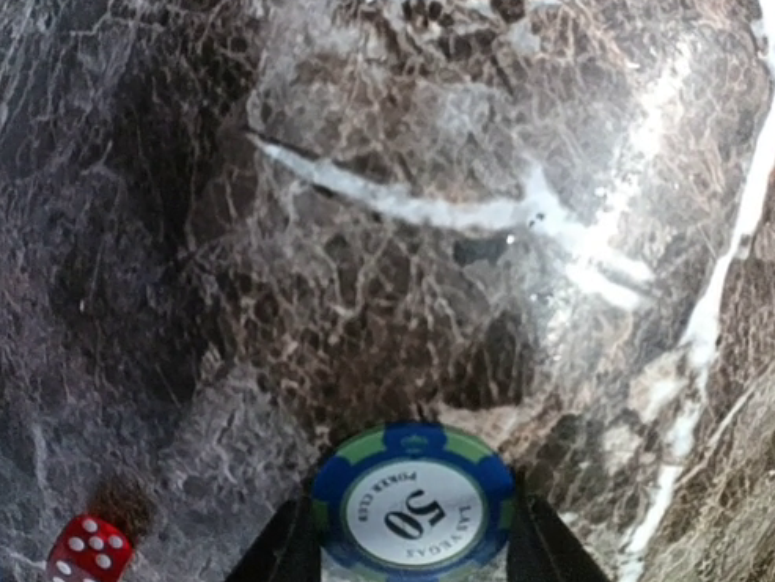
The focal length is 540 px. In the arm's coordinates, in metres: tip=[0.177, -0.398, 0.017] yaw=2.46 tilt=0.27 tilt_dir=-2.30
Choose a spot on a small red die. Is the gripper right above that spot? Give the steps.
Small red die: at (91, 552)
Spot straight below the gripper: (414, 522)
Error right in the picture ~ -0.069 m
Error up in the picture ~ -0.011 m
Picture right, in the arm's axes = (cos(yaw), sin(yaw)) = (cos(2.46), sin(2.46)) = (-0.777, 0.630)
Picture up, in the arm's axes = (-sin(yaw), cos(yaw)) = (-0.630, -0.777)
Move = error right * picture right + error up * picture up = -0.069 * (-0.777, 0.630) + (-0.011) * (-0.630, -0.777) = (0.061, -0.035) m
Target = tip + move = (0.177, -0.398) + (0.061, -0.035) = (0.238, -0.433) m
Length of the move = sqrt(0.061**2 + (-0.035)**2) = 0.070 m
Lined up (within 0.02 m)? 0.070 >= 0.02, so no
